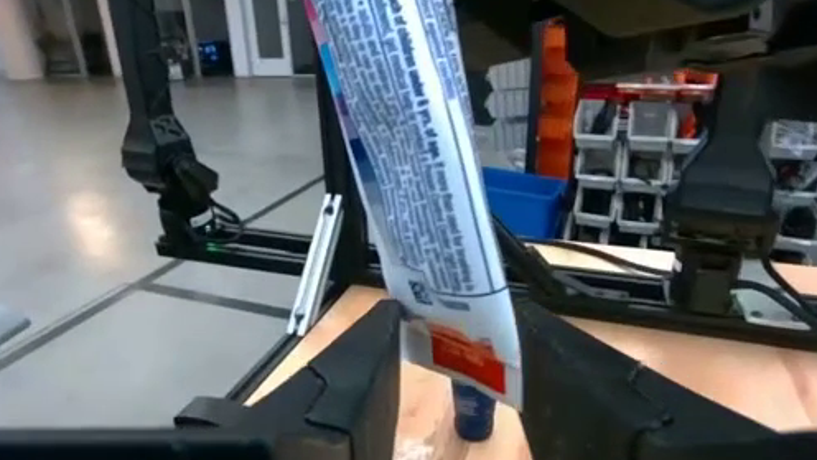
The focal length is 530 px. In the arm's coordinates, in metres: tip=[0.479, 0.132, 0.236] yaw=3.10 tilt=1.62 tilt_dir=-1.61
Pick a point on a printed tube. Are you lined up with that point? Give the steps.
Printed tube: pixel (406, 162)
Where the gripper would land if it went straight down: (450, 317)
Gap right in the picture ~ -0.008 m
Gap up in the picture ~ -0.005 m (measured in the arm's xy plane; from this camera angle, the point appears above the landing spot)
Picture right, in the arm's axes = (cos(yaw), sin(yaw)) = (cos(3.10), sin(3.10)) = (-0.999, 0.042)
Picture up, in the arm's axes = (-sin(yaw), cos(yaw)) = (-0.042, -0.999)
Move = gap right * picture right + gap up * picture up = -0.008 * (-0.999, 0.042) + (-0.005) * (-0.042, -0.999) = (0.008, 0.005) m
New position = tip + move = (0.479, 0.132) + (0.008, 0.005) = (0.487, 0.137) m
Distance to move = sqrt(0.008**2 + 0.005**2) = 0.009 m
Lined up (within 0.02 m)? 0.009 < 0.02, so yes
